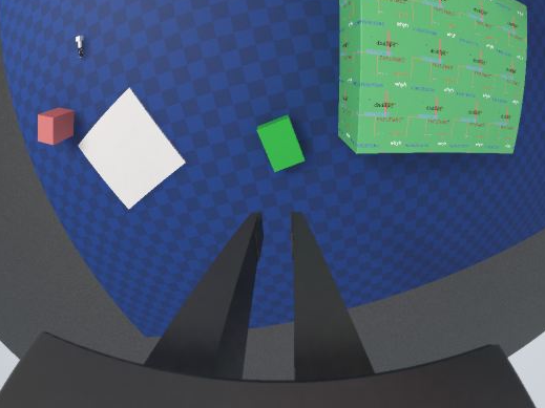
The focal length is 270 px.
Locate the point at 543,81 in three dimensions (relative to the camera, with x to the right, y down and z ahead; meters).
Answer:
(0.421, -0.189, 0.224)

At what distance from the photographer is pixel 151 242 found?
1.114 feet

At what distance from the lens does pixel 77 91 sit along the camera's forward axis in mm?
238

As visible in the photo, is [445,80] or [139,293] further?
[139,293]

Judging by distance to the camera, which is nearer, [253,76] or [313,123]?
[253,76]

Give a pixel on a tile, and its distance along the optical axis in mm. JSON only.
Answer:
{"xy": [130, 150], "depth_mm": 274}

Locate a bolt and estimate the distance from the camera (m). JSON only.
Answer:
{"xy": [80, 45], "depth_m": 0.207}

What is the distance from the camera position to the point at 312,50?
0.233m

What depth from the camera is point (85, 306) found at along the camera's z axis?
1.433 m

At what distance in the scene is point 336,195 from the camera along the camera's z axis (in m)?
0.312

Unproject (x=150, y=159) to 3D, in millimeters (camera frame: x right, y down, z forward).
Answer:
(-140, -48, 281)

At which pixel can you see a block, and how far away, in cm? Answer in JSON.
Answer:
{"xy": [280, 143], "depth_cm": 26.0}

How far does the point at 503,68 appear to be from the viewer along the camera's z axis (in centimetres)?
17.1

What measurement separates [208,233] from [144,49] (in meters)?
0.231

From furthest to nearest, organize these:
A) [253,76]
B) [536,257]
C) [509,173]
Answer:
[536,257] → [509,173] → [253,76]

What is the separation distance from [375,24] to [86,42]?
0.991ft

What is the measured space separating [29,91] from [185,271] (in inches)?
13.42

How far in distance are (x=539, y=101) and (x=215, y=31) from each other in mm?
478

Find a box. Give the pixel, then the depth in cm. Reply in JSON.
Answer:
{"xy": [426, 59], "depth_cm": 17.5}

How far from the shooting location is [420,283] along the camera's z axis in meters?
0.401

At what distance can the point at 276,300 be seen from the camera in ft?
1.304
